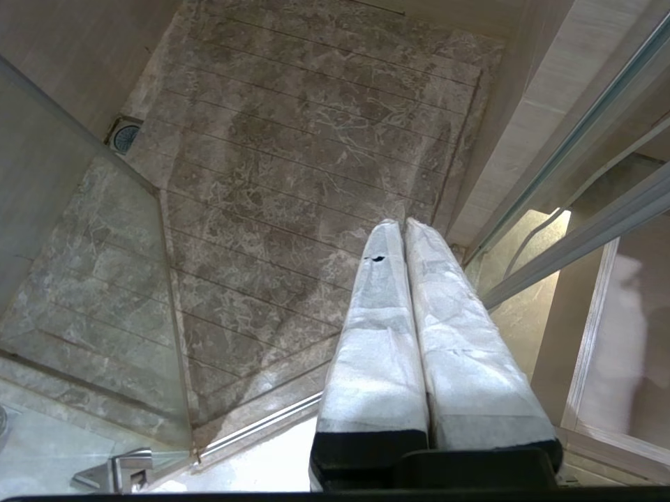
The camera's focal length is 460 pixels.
I want to know how far the point at (138, 102) is from the point at (303, 151). [metres] Round it.
0.40 m
camera to the point at (138, 102) distance pls
[metres] Round it.
1.05 m
distance camera the point at (303, 151)
[metres] Round it.
0.99 m
How far is the point at (651, 289) from me, looking through this camera? [metres] Round it.
0.62 m
How far is the point at (144, 405) from where the picture was taken? [metres] Round it.
0.82 m
